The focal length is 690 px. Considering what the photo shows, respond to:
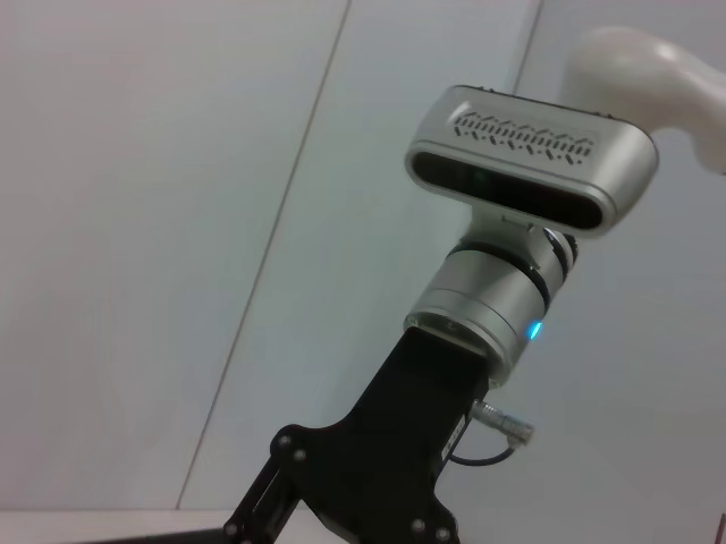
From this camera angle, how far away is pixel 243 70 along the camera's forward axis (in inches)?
22.79

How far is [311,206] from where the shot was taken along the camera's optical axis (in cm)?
68.6

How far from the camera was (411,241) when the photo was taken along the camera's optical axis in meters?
0.839

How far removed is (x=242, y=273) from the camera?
63.4cm

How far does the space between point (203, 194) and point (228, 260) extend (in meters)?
0.068

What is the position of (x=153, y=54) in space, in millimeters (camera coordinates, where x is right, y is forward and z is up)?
(-148, 512, 163)

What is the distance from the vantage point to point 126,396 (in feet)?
1.863

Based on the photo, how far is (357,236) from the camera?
2.474ft

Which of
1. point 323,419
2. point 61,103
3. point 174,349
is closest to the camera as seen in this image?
point 61,103

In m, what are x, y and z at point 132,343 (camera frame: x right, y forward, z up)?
(-0.180, 0.560, -0.055)

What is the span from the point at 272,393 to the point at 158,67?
341mm

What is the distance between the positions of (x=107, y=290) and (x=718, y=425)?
0.637 m

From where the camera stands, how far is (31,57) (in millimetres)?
447

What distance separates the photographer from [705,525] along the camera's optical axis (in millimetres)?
741

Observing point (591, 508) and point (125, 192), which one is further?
point (591, 508)

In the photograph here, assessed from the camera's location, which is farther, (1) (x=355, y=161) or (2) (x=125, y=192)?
(1) (x=355, y=161)

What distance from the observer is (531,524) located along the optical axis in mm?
842

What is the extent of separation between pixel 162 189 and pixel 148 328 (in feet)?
0.375

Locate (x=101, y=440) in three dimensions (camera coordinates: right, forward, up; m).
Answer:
(-0.204, 0.561, -0.133)

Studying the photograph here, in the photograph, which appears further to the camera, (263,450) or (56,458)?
(263,450)

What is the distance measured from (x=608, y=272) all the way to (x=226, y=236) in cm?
48.0

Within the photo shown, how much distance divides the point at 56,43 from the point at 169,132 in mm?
105

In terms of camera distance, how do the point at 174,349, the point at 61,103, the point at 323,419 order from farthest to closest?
1. the point at 323,419
2. the point at 174,349
3. the point at 61,103
